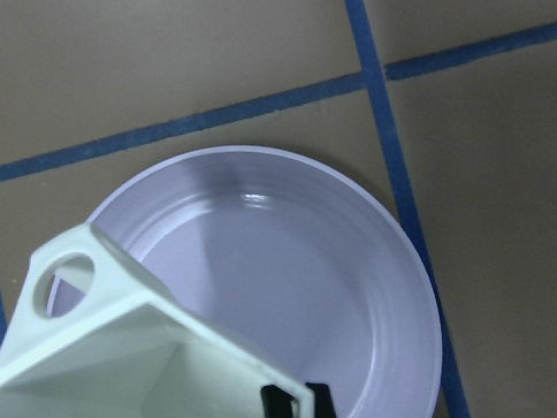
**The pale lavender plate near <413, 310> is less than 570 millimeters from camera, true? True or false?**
true

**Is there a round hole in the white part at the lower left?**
Yes, there is.

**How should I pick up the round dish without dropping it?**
Grip it firmly by the rim and keep it level as you lift.

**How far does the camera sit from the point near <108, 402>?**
171 millimeters

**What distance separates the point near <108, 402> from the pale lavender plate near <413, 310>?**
156 millimeters

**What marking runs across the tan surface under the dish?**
Dark blue crossing lines

